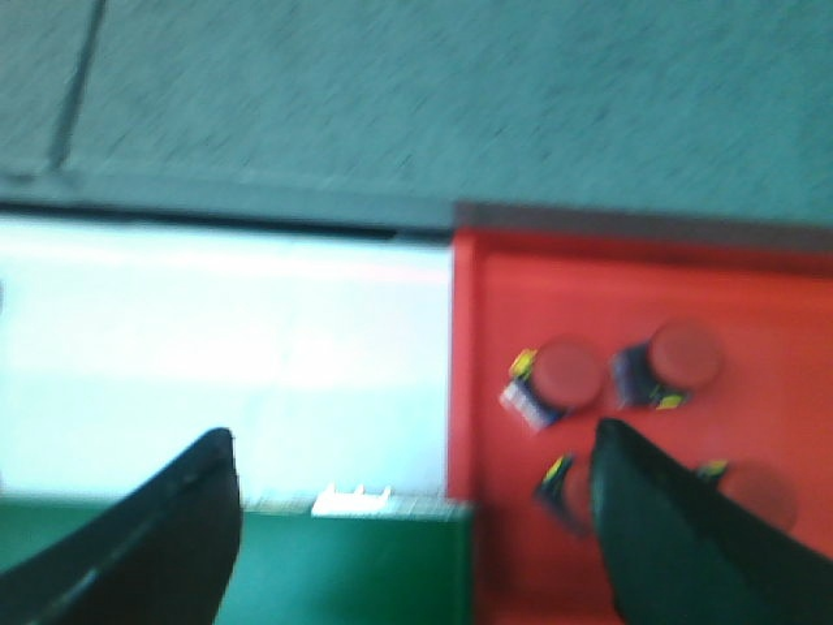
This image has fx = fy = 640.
1. For the belt at <326, 572>, what's the left/right correction for the gripper? Answer in a sentence.
The lateral move that lines the hand up with the belt at <326, 572> is 4.4 cm left.
2. Please tell me if, in the camera image, the end effector must shift up or down to be aimed at the belt at <326, 572>. Answer in a sentence.
In the camera picture, the jaws need to travel toward the belt at <326, 572> by going down.
3. So how far away from us is the belt at <326, 572> in this picture? Answer in a sentence.
The estimated depth of the belt at <326, 572> from the camera is 30.2 cm.
